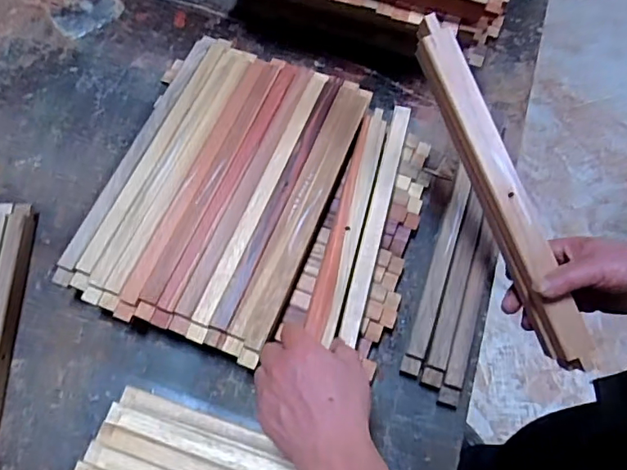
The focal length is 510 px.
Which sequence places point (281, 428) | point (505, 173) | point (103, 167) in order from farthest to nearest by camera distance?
point (103, 167), point (505, 173), point (281, 428)

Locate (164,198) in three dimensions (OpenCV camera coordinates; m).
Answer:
(-0.170, -0.041, 0.579)

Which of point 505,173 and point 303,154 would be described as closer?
point 505,173

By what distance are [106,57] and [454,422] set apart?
0.657 m

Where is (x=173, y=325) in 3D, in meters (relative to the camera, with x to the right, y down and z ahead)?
(-0.145, 0.094, 0.531)

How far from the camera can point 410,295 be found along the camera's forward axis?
23.45 inches

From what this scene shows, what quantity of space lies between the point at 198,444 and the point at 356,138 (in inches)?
14.92

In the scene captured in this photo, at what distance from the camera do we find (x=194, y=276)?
0.547 m

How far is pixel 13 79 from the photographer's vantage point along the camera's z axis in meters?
0.718

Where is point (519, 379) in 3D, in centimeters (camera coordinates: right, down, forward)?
(50.4, 35.4, 127.5)

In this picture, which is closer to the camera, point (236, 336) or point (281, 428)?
point (281, 428)

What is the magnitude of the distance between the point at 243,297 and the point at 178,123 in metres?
0.241

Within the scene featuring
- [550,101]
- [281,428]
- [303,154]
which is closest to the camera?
[281,428]

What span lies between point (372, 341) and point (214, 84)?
37.2 cm

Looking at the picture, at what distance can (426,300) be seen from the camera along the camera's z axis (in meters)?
0.570

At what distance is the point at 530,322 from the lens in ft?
1.732

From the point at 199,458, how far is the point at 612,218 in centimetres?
138.0

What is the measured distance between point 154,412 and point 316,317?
7.75 inches

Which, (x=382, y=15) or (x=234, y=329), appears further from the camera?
(x=382, y=15)

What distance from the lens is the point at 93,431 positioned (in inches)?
21.26

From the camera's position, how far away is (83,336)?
22.60 inches

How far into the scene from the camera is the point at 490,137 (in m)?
0.479

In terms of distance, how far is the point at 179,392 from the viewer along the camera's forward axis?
0.557 m
